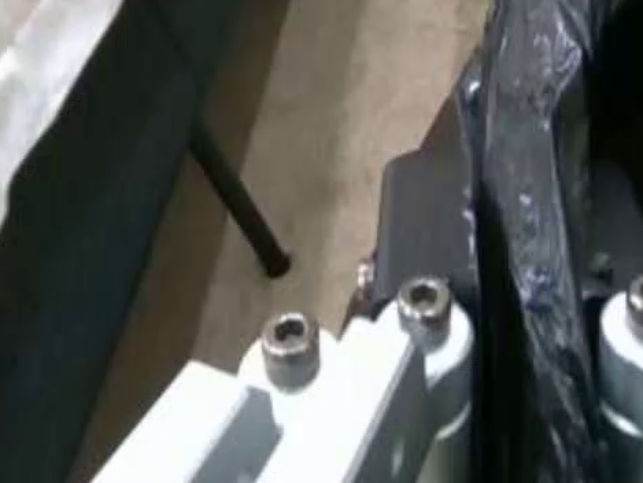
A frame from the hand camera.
Query: Relative to the camera, is pixel (470, 272) farther off than pixel (137, 310)? Yes or no?
Result: no
Query: what is distance of pixel (425, 316) to the camera
Result: 8.8 cm
Query: Camera distance of pixel (597, 313)?
Result: 8.9 cm
Query: What depth would a depth sensor at the camera report for pixel (215, 235)?
Result: 89.3 cm
Query: Is it pixel (436, 92) or pixel (318, 66) that's closer to the camera?
Result: pixel (436, 92)
Query: Report the point-to-point distance between pixel (436, 92) and pixel (318, 66).
Result: 22.4 cm
